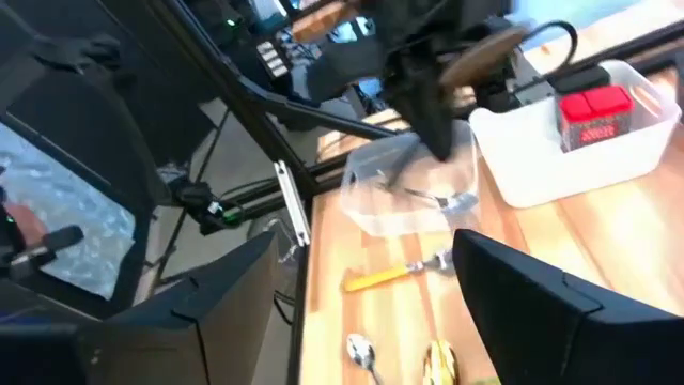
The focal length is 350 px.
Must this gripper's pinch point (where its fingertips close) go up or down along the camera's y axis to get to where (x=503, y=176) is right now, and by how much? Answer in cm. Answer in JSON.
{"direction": "up", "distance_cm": 3.4}

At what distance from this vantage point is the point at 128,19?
115.70 inches

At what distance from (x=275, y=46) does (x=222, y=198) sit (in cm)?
106.9

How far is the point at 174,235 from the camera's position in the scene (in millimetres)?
2515

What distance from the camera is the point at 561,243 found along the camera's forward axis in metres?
0.407

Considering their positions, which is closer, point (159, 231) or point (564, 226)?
point (564, 226)

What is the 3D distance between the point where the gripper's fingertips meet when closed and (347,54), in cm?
16.5

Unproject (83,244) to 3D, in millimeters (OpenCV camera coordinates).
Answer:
(-1507, 321, 2031)

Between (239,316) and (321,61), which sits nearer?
(239,316)

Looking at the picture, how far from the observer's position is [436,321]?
0.416 meters

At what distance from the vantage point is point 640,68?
0.502 metres

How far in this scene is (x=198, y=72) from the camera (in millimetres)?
501

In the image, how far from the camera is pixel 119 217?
7.937 ft

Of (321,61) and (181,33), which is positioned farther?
(181,33)

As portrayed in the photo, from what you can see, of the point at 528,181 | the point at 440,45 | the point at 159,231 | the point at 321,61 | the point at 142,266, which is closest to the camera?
the point at 321,61

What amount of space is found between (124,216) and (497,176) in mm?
2699

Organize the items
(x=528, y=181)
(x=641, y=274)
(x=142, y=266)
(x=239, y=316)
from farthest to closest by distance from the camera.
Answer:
(x=142, y=266)
(x=528, y=181)
(x=641, y=274)
(x=239, y=316)

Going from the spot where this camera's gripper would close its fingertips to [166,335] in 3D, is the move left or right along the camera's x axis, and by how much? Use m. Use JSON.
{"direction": "left", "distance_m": 0.036}

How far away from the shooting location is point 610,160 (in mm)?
394

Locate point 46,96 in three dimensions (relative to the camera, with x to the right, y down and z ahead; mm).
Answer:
(-1984, -628, 2331)

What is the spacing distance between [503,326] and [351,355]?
1.270 feet

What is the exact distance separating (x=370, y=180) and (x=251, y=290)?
540 millimetres

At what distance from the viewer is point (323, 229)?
61.0 centimetres

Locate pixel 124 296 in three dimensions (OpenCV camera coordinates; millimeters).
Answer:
(-1291, 640, 2070)

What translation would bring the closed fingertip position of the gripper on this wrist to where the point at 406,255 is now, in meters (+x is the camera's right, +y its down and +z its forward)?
(0.084, 0.074, 0.387)

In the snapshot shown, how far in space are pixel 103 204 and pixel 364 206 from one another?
242.3cm
